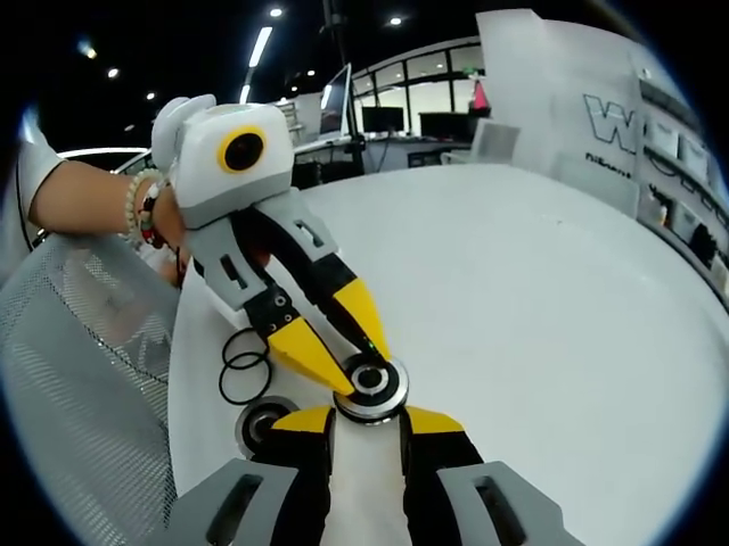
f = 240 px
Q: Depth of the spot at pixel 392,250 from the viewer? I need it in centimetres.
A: 27.0 cm
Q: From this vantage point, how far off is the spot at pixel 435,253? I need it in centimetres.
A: 26.0 cm
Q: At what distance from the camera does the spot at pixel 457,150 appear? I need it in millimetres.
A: 1835 mm
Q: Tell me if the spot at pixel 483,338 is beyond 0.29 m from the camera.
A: No
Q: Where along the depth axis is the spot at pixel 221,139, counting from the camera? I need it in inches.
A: 3.2 in
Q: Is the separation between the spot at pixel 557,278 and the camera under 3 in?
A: No
